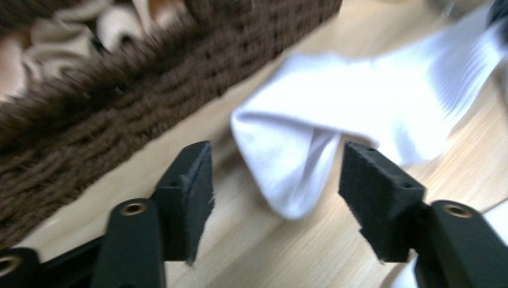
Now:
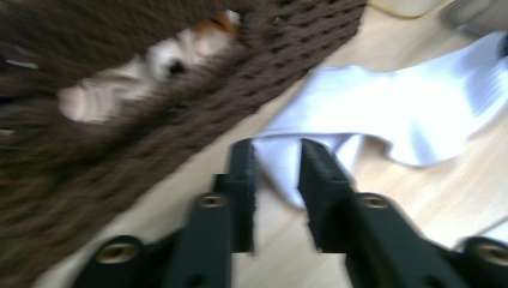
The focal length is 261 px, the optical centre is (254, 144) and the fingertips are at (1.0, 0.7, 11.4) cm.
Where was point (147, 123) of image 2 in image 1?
[81, 105]
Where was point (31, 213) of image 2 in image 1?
out of view
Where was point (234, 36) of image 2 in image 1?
[186, 7]
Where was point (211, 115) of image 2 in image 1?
[165, 98]
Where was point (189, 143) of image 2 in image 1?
[141, 129]
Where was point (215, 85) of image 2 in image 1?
[165, 64]
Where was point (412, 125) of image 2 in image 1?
[396, 120]
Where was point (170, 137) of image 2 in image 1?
[116, 122]
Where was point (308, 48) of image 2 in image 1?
[280, 26]
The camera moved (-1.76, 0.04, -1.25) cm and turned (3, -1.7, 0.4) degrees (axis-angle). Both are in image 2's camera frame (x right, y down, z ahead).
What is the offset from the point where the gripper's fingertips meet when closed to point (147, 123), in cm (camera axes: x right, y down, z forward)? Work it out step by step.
In image 1: (81, 105)
Lens distortion: small
Corrected for the turn = (81, 105) rotated by (-3, 1.7, -0.4) degrees = (93, 121)
Shift in x = 93 - 147 = -54 px
Pixels from centre = 93 - 254 = -161 px
Depth = (focal length * move right - pixels from centre * move ahead) / shift = (261 * (-1.76) - (-161) * (-1.25)) / (-54) = (-459.36 - 201.25) / (-54) = -660.61 / (-54) = 12.2 cm
Right of the camera = (x - centre x) * depth / focal length = (147 - 254) * 12.2 / 261 = -5.0 cm
Down from the camera = (y - centre y) * depth / focal length = (123 - 144) * 12.2 / 261 = -1.0 cm
From the fingertips = (right, down, depth) - fingertips = (-5.0, -1.0, 12.2) - (1.0, 0.7, 11.4) = (-6.0, -1.7, 0.8) cm
Between the fingers? no
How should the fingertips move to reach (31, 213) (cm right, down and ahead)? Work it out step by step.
In image 1: out of view, so can't triangulate
Estimated depth ~ 10.1 cm
Right of the camera = (x - centre x) * depth / focal length = (31 - 254) * 10.1 / 261 = -8.6 cm
Down from the camera = (y - centre y) * depth / focal length = (213 - 144) * 10.1 / 261 = 2.7 cm
From the fingertips = (right, down, depth) - fingertips = (-8.6, 2.7, 10.1) - (1.0, 0.7, 11.4) = (-9.6, 2.0, -1.3) cm
Between the fingers? no
